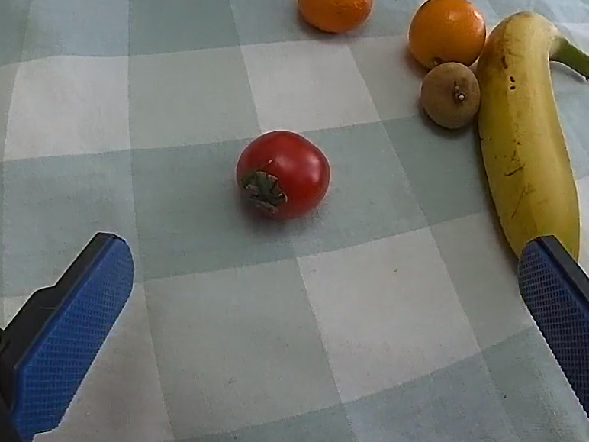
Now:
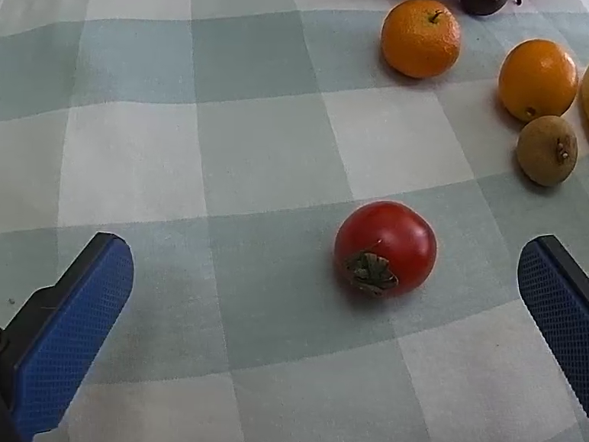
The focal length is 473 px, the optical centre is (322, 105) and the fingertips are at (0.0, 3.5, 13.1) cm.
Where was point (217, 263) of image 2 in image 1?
[136, 187]
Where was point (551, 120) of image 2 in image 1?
[449, 66]
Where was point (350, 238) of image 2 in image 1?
[247, 162]
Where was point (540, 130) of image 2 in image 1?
[439, 74]
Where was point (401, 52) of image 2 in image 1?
[315, 8]
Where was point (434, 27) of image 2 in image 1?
out of view
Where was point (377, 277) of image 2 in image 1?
[268, 194]
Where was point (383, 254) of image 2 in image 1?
[273, 173]
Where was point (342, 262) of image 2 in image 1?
[241, 183]
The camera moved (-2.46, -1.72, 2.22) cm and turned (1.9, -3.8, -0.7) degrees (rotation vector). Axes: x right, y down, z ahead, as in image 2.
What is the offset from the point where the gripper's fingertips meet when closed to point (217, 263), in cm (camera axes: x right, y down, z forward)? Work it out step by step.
Match in image 1: (136, 187)
Lens distortion: significant, but it mostly cancels in the depth
Corrected for the turn = (136, 187) rotated by (-1.9, 3.8, 0.7) degrees = (169, 199)
Shift in y = 199 - 263 = -64 px
Pixels from centre = 199 - 105 = 94 px
Depth = (focal length * move down - pixels from centre * move ahead) / shift = (473 * (-1.72) - 94 * 2.22) / (-64) = (-813.56 - 208.68) / (-64) = -1022.24 / (-64) = 16.0 cm
Right of the camera ≈ -3.8 cm
Down from the camera ≈ 5.7 cm
Offset = (right, down, depth) - fingertips = (-3.8, 5.7, 16.0) - (0.0, 3.5, 13.1) = (-3.8, 2.2, 2.9) cm
Between the fingers? no
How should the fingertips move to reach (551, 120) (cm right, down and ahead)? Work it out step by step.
Match in image 1: (449, 66)
Lens distortion: too large to triangulate
Depth by eye ≈ 19.2 cm
Right of the camera ≈ 10.1 cm
Down from the camera ≈ 0.7 cm
Offset = (right, down, depth) - fingertips = (10.1, 0.7, 19.2) - (0.0, 3.5, 13.1) = (10.1, -2.8, 6.1) cm
Between the fingers? no
